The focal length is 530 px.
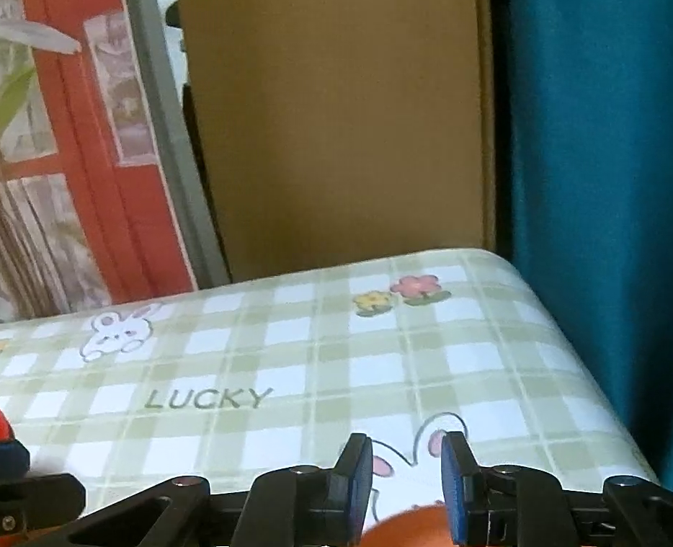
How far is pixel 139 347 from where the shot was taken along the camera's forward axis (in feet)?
1.43

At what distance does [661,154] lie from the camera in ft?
1.02

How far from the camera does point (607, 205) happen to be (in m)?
0.36

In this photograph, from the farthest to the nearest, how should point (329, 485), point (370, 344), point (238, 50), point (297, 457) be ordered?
point (238, 50) > point (370, 344) > point (297, 457) > point (329, 485)

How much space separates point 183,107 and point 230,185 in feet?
0.32

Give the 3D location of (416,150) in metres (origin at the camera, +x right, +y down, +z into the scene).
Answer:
(0.074, -0.116, 0.491)

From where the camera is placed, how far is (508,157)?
48.0 centimetres

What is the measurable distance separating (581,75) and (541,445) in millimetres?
262

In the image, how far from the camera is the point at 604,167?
1.151 feet

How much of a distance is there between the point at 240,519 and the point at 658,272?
0.35m

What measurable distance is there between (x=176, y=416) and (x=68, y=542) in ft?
0.98

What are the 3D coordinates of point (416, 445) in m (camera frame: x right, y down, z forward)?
(0.045, 0.098, 0.291)

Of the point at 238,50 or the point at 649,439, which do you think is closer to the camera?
the point at 649,439

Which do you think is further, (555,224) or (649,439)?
(555,224)

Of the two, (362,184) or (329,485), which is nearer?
(329,485)

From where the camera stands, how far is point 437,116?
470 millimetres

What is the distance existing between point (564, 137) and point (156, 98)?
0.36 meters

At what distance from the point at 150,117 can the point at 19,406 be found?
0.923ft

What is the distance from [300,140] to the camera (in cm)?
51.6

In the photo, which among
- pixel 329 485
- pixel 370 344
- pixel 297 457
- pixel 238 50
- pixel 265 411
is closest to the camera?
pixel 329 485

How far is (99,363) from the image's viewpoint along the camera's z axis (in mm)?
423

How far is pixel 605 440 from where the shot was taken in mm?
271

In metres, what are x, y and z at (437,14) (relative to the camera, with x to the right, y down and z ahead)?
(0.082, -0.231, 0.426)
